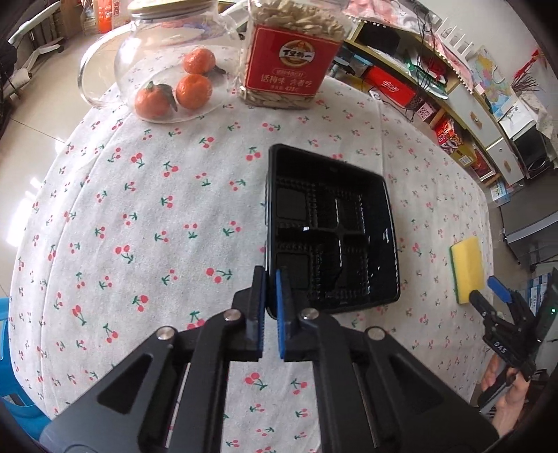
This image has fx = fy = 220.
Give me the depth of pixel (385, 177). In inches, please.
approximately 8.5 inches
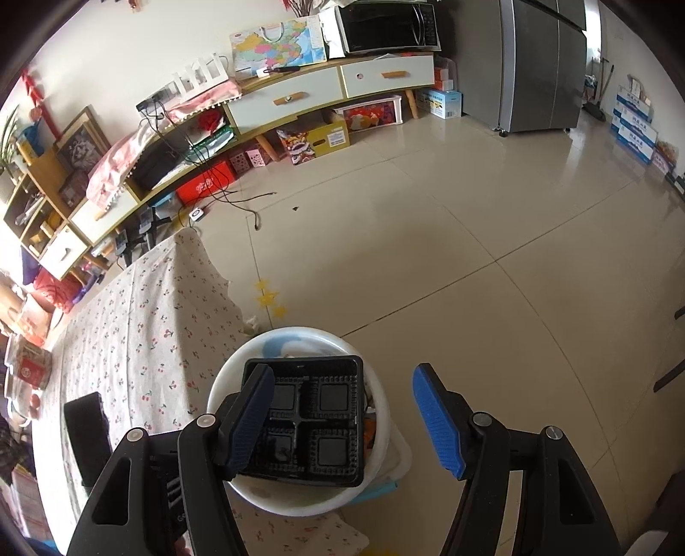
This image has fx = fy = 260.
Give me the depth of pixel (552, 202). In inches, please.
approximately 26.5 inches
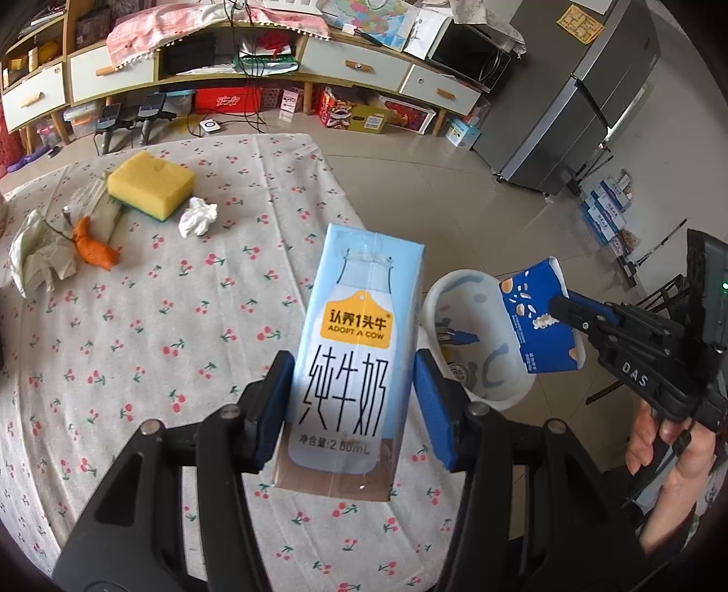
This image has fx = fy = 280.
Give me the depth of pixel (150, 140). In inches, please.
approximately 27.3 inches
